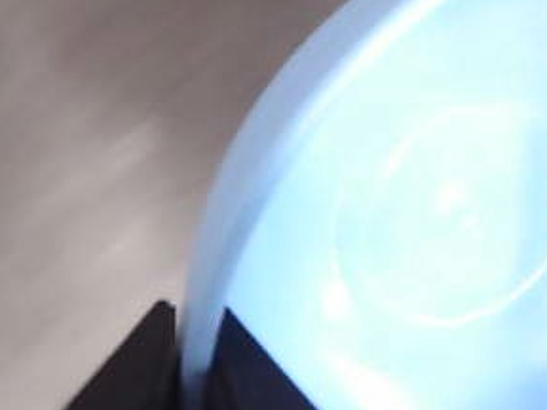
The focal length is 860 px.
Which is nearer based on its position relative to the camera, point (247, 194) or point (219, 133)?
point (247, 194)

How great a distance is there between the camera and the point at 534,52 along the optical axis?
0.152 metres

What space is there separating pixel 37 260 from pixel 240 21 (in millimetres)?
98

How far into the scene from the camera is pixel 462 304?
16.8cm

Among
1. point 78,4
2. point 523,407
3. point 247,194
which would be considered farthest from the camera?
point 78,4

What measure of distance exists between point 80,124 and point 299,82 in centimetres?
17.3

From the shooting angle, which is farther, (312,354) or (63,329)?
(63,329)

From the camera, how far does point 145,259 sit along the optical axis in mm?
264

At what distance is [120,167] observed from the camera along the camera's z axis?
0.860 feet

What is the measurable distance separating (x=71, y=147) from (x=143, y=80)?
0.100ft

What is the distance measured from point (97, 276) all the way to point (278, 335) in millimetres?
126

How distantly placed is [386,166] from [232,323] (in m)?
0.055

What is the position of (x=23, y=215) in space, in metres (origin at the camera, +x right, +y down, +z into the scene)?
(-0.075, 0.003, 0.254)

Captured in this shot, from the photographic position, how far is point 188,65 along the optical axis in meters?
0.268

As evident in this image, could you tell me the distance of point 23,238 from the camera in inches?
10.02

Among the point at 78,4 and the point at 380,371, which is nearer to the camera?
the point at 380,371

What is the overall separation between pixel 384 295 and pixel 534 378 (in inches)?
1.26

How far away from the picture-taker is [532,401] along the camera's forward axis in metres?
0.168

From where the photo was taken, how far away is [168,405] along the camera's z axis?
10.2cm

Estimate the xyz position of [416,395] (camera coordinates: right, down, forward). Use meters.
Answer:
(0.026, 0.034, 0.165)

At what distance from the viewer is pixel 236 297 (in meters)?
0.138

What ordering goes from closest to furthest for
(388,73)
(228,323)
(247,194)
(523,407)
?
(247,194), (228,323), (388,73), (523,407)

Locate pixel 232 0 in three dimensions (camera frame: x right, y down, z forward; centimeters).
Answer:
(-1.3, -6.5, 27.1)
